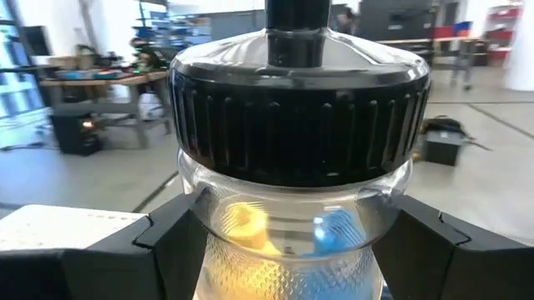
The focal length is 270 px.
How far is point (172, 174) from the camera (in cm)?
258.3
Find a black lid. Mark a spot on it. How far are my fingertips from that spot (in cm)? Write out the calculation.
Where the fingertips would meet: at (292, 193), depth ≈ 10.9 cm
Black lid: at (299, 97), depth ≈ 5.2 cm
Ahead = object depth - fingertip depth = 5.2 - 10.9 = -5.7 cm
Right of the fingertips ≈ -0.4 cm
Down from the fingertips ≈ -2.8 cm
Distance = √(ahead² + right² + down²) = √((-5.7)² + (-0.4)² + (-2.8)²) = 6.4 cm
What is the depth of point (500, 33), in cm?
503.2
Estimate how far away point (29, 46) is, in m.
3.426
